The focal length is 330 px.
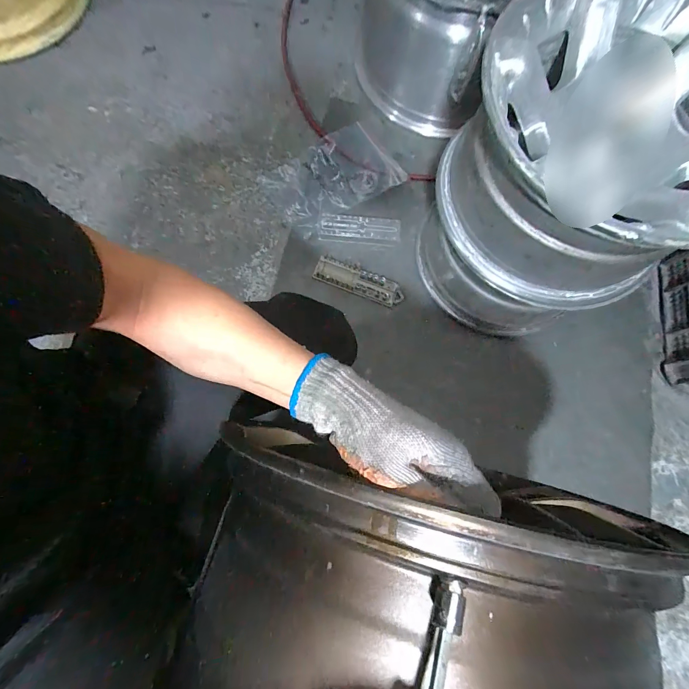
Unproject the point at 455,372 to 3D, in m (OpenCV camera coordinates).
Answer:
(0.249, 0.062, 0.732)

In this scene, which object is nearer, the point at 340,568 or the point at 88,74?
the point at 340,568

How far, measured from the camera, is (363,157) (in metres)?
0.842

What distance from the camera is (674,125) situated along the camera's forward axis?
44.1 centimetres

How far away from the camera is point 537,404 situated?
71.3 centimetres

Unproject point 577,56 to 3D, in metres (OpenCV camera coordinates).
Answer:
(0.323, -0.399, 0.452)

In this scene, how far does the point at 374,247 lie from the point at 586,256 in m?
0.433

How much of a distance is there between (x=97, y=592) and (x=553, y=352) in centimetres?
85.6

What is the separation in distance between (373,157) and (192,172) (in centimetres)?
45.1

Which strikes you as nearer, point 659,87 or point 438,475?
point 438,475

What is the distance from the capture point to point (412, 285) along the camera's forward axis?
73.5 centimetres

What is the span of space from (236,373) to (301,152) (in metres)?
0.734

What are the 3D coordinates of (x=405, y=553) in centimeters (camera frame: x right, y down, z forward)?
(3.8, 13.2, 20.7)

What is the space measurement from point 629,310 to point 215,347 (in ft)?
2.897

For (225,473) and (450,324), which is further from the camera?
(450,324)

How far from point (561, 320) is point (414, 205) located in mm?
431

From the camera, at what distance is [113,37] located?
866 millimetres

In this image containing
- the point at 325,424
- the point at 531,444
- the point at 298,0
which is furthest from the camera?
the point at 298,0

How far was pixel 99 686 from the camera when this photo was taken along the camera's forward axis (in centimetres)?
32.6

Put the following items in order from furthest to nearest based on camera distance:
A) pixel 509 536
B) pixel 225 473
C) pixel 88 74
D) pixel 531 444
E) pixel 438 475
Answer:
pixel 88 74
pixel 531 444
pixel 225 473
pixel 438 475
pixel 509 536

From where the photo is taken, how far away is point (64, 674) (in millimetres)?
325

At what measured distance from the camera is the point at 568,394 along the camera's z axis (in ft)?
2.335

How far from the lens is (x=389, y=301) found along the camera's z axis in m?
0.730
